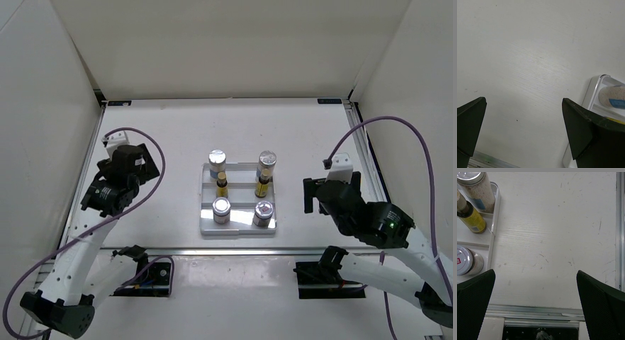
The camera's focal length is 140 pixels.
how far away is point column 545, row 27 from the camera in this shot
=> 40.1 cm
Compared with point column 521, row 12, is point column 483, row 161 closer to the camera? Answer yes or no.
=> yes
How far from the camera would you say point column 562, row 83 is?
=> 39.5 cm
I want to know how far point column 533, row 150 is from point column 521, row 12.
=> 38.5 cm
